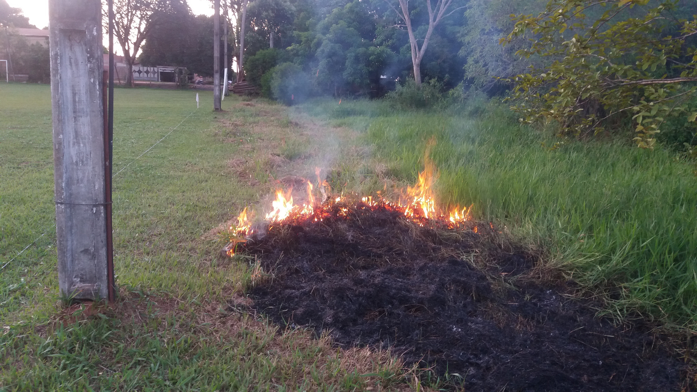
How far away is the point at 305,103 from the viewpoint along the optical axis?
2091cm

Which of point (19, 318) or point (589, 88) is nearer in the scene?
point (19, 318)

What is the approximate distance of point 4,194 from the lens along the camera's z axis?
5488 mm

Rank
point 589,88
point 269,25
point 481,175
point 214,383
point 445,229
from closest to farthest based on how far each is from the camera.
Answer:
point 214,383, point 589,88, point 445,229, point 481,175, point 269,25

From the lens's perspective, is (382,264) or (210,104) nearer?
(382,264)

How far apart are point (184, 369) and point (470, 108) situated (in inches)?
516

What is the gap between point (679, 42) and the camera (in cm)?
360

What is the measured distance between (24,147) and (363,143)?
19.7ft

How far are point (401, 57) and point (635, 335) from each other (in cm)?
2040

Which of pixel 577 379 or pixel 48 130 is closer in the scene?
pixel 577 379

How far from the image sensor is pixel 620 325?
3.14 metres

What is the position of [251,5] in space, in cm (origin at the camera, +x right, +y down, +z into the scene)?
(-648, -1279, 3238)

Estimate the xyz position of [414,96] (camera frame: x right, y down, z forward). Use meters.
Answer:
(2.39, -3.63, 17.58)

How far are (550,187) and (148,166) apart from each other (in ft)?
18.9

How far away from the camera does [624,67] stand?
350 cm

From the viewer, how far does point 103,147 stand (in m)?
2.83

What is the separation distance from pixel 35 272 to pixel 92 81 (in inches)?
69.4

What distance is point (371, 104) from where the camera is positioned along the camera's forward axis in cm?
1819

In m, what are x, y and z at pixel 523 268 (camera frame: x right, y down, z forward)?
(1.39, 0.57, 3.82)

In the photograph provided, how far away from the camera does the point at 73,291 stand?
2904mm

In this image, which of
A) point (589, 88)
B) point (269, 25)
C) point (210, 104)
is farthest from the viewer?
point (269, 25)

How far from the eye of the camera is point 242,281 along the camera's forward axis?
3605 mm

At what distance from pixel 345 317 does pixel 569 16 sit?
2.52 meters
